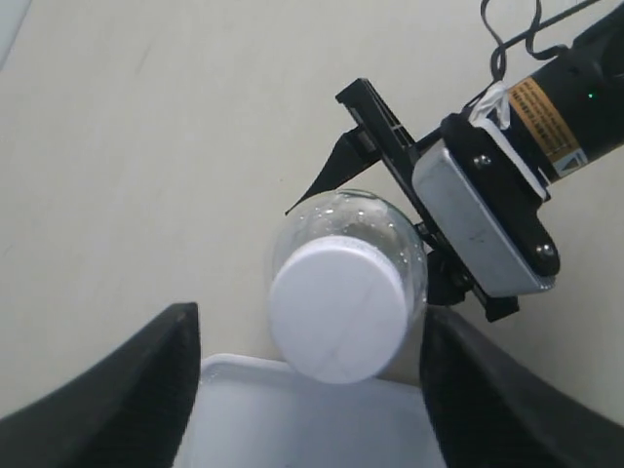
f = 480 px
I'm the arm. In my wrist camera, how far is the label above or below where I'm pointing?
=> up: 3.7cm
What distance is the label from the camera at?
=> 25.2cm
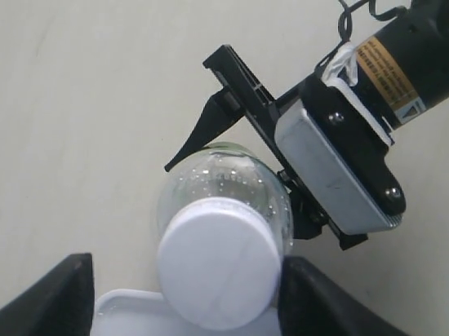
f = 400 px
I'm the arm. In my wrist camera, how far is the label above or below where I'm pointing?
=> up: 4.0cm
What distance is the white bottle cap from the camera at?
=> 13.1cm
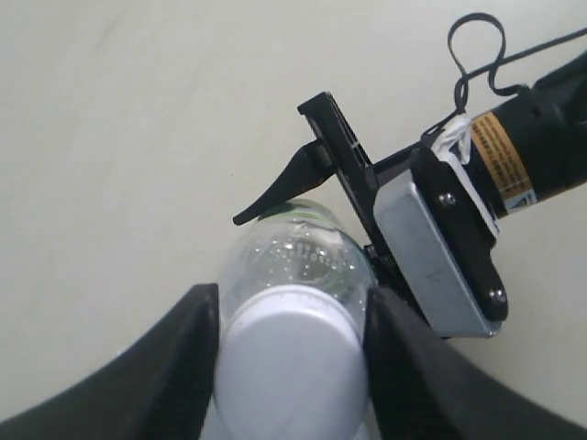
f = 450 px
I'm the arm. In my wrist camera, how far is the label @ x=496, y=148 above or below where I'm pointing?
=> up: 1.3cm
What distance is the label @ x=496, y=148 from the camera at?
=> 23.7cm
